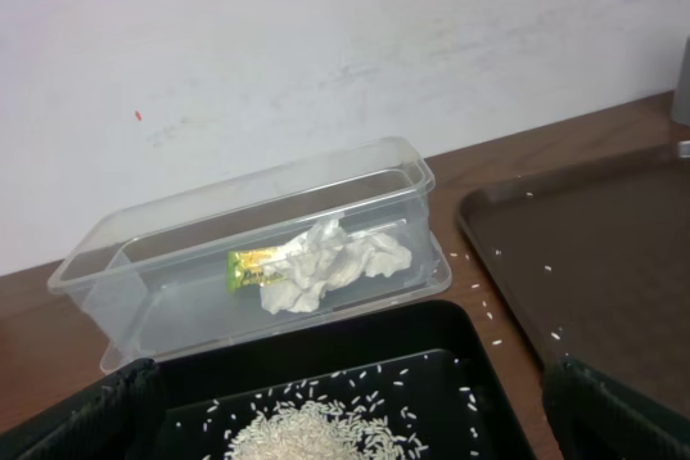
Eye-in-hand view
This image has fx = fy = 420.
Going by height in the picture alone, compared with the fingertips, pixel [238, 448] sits lower.
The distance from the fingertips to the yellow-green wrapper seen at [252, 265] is 26.4 centimetres.
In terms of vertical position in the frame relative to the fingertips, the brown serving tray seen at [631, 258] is further up.
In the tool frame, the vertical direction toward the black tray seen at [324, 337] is down.
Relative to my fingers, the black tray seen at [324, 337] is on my left.
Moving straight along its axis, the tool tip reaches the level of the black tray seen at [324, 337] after 16.9 centimetres.
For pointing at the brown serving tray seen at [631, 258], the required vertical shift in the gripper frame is down.
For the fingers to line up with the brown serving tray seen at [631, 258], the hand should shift 23.0 centimetres right.
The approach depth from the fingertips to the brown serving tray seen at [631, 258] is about 22.6 centimetres.
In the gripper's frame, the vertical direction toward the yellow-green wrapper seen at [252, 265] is down.
